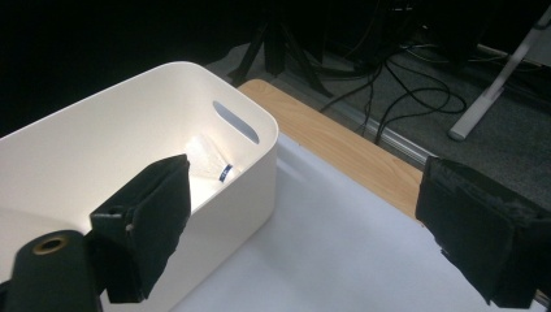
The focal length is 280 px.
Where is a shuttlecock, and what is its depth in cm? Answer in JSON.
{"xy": [209, 165], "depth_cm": 37.9}
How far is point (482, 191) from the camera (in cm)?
6.9
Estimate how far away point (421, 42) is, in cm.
179.4
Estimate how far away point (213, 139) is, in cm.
38.6
